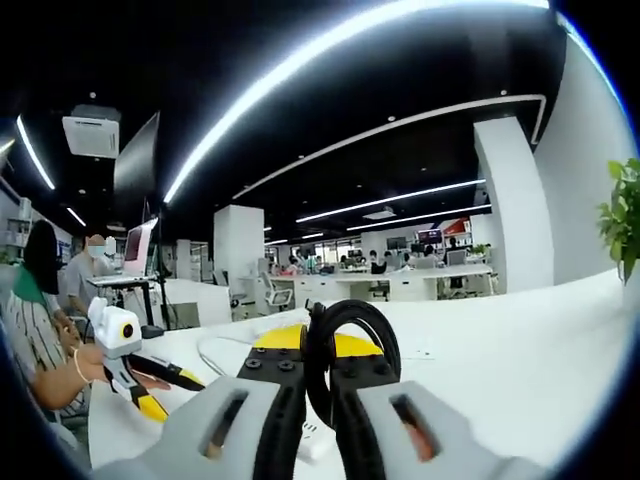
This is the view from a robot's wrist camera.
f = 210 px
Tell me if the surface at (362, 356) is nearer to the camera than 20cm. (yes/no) Yes.
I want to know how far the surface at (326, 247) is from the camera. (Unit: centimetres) Approximately 508.1cm.
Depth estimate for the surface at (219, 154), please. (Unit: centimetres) Approximately 304.9cm.
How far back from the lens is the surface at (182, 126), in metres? Approximately 2.139m.
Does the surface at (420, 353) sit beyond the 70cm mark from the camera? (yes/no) No.
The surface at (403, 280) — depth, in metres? Approximately 2.217m.
